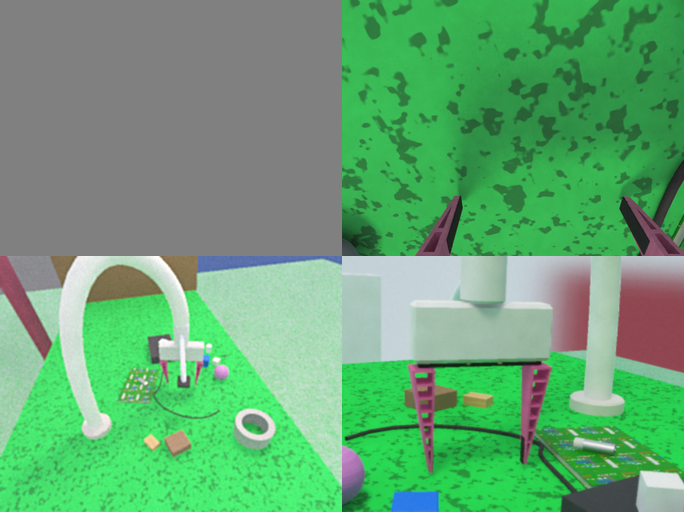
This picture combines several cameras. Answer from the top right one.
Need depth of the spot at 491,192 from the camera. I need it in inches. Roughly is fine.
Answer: 6
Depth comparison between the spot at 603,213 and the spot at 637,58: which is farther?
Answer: spot at 603,213
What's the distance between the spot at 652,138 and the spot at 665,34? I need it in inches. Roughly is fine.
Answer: 2
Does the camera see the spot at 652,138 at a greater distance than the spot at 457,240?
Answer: Nope.
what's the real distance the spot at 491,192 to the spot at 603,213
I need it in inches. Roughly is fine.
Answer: 3
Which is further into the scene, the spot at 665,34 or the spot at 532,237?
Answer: spot at 532,237
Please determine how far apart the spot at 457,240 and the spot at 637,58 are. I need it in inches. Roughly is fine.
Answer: 7
